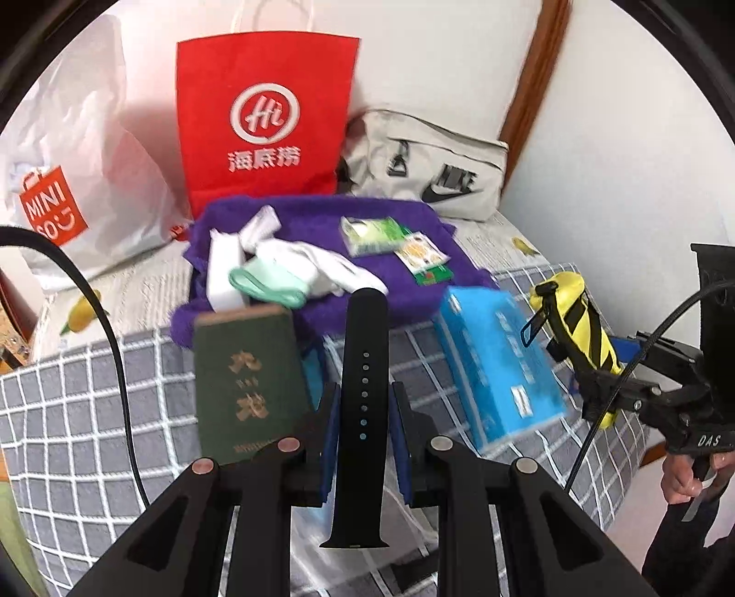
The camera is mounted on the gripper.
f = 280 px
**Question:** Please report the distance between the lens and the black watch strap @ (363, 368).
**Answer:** 12.5 cm

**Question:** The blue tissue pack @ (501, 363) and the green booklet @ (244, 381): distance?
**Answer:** 20.4 cm

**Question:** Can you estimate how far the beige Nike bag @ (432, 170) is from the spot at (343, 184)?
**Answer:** 16.0 cm

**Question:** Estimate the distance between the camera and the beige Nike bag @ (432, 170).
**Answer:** 40.3 cm

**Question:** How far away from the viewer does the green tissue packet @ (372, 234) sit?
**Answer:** 34.1 cm

